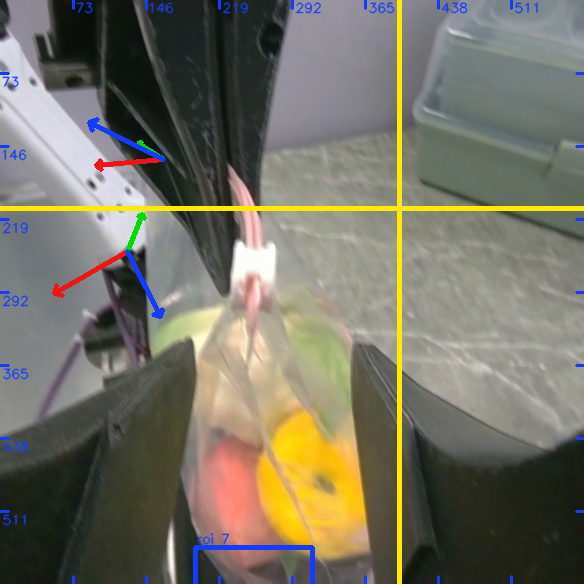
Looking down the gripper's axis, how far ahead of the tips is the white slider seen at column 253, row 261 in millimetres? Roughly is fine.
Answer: Approximately 31 mm.
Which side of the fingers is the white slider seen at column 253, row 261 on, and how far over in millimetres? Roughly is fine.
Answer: Close to 7 mm to the left.
